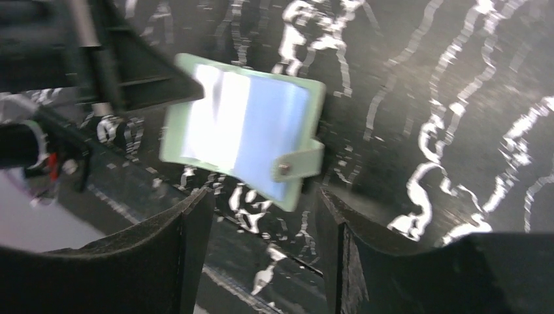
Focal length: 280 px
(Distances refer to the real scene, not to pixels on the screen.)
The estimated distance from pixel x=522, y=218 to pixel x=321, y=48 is twenty centimetres.
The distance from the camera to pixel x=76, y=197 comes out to forty centimetres.
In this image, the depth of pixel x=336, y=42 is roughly twenty-three centimetres.
